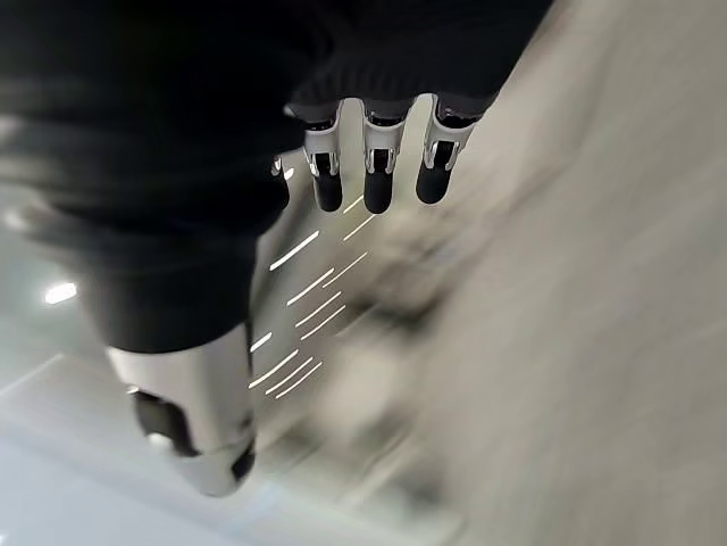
Prompt: By how much does the camera's distance to point <165, 421> exceed its distance to point <135, 297>? Tell me briefly.
Response: About 2.8 cm further away.

Prompt: Compared with point <27, 113>, is point <227, 317> closer to the camera?
Response: Nope.

Prompt: If you stretched a string from point <135, 297> straight to point <165, 421>, how long would it be? Tell me briefly.
Response: Somewhere around 4.3 cm.

Prompt: I'm checking: point <432, 44> further than 5 cm from the camera?
Response: Yep.

Prompt: How far apart are point <432, 44> and point <27, 113> in real space, point to point? Tell me briefly.
Response: Roughly 6.7 cm in a straight line.

Prompt: Is the camera closer to point <91, 295> than to point <306, 116>?
Response: Yep.

